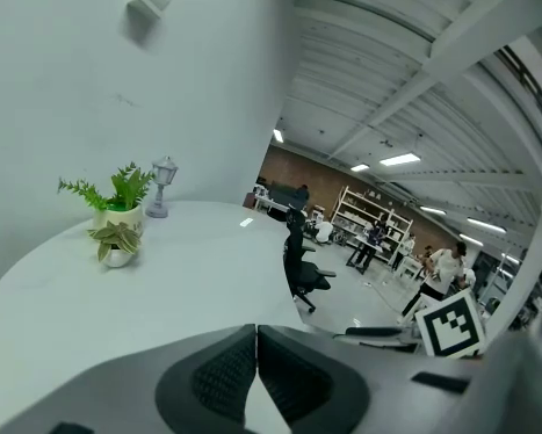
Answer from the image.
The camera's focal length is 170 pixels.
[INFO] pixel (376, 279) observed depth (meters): 3.995
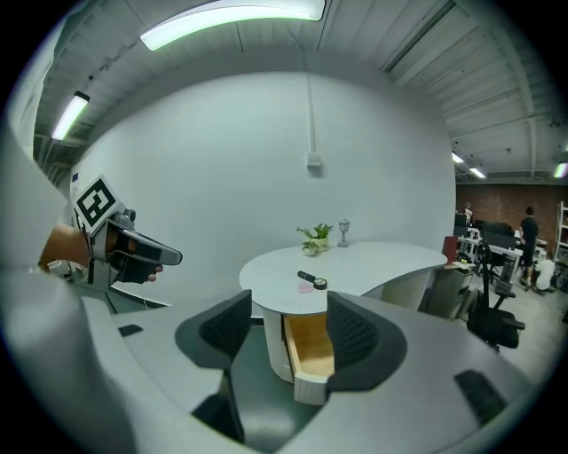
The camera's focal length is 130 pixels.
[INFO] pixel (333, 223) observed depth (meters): 0.939
